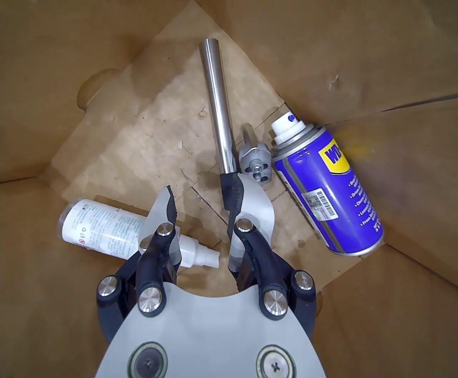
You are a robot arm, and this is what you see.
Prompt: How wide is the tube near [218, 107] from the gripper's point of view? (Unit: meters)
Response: I'd estimate 0.015 m.

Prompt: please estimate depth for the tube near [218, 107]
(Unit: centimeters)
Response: 13.7 cm from the camera.

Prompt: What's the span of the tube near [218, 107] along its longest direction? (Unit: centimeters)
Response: It measures roughly 10.5 cm.

